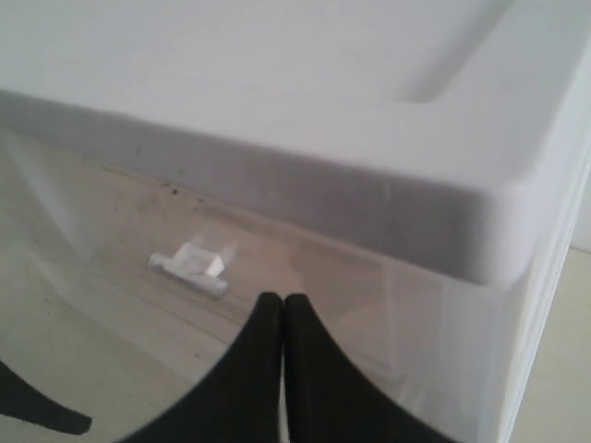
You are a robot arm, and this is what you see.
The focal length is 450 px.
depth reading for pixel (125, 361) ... 10.6 inches
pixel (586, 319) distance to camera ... 10.9 inches
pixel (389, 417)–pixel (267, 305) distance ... 1.8 inches
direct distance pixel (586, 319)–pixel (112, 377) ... 11.1 inches
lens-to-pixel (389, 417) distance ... 2.6 inches
